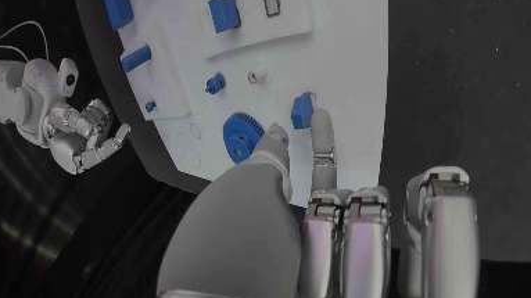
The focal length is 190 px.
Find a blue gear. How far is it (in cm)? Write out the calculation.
Position in the image: (241, 132)
Opposite edges: (227, 149), (255, 121)
Span in the image = sqrt((255 - 227)^2 + (149 - 121)^2) = 40 px
Real span: about 4.1 cm
Depth = focal length * real span / span in the image = 190 * 4.1 / 40 = 19.5 cm
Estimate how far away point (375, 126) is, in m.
0.134
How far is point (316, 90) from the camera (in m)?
0.140
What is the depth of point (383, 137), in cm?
13.6
